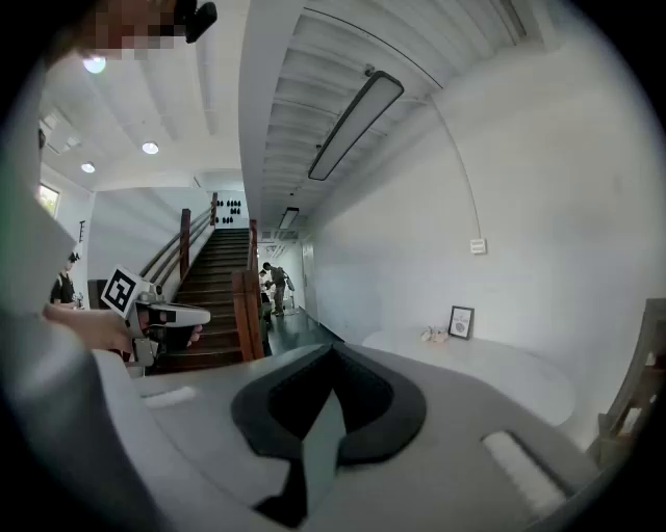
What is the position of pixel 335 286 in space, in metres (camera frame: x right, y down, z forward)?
(0.059, 0.369, 2.653)

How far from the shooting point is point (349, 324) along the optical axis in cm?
228.1

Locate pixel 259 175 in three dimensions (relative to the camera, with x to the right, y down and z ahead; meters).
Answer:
(-0.857, -1.061, 1.622)

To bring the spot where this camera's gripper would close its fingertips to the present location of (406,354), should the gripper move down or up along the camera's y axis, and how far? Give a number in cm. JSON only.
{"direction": "down", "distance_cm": 45.9}

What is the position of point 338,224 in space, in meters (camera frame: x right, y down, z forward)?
(0.105, -0.637, 2.477)

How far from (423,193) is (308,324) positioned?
3517 mm

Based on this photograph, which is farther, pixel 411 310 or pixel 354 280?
pixel 354 280

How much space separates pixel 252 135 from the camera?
1009 mm

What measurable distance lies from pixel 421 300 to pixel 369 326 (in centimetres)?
84.1

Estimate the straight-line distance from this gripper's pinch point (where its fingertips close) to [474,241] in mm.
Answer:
1128

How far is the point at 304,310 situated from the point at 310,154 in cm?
426.5

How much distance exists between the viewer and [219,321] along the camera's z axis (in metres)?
1.795

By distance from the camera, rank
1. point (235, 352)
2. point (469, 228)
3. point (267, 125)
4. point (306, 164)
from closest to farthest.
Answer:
point (469, 228) → point (267, 125) → point (235, 352) → point (306, 164)

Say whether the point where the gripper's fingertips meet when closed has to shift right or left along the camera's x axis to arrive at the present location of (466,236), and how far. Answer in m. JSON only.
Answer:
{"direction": "right", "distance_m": 0.883}

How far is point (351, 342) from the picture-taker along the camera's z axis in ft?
7.334

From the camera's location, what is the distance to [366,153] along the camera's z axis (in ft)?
5.540

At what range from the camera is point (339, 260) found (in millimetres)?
2484

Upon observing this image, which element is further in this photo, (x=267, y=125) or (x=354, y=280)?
(x=354, y=280)

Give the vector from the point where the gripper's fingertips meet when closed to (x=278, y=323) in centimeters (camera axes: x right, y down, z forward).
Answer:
(-138.5, 148.2, 371.9)

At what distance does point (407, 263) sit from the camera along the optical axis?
1313 millimetres

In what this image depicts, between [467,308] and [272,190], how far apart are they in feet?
9.586

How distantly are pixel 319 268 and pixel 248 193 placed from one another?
6.455 ft

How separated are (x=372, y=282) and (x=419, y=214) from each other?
908 mm

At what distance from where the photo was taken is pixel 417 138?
1047mm

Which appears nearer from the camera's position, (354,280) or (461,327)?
(461,327)

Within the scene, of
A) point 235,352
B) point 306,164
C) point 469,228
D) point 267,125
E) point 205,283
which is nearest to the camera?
point 469,228

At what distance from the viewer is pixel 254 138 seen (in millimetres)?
1052
